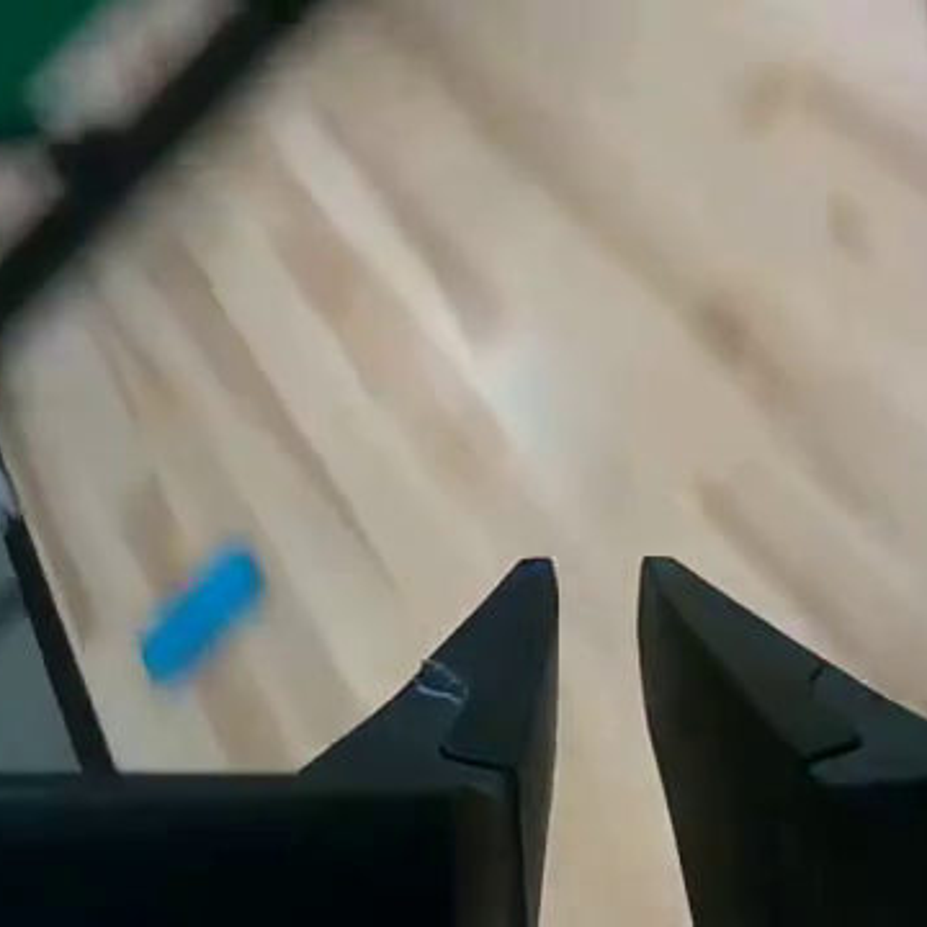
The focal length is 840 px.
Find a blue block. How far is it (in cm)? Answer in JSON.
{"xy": [204, 619], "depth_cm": 42.6}
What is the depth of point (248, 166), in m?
0.533
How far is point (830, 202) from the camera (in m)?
0.365
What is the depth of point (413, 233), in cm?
45.9
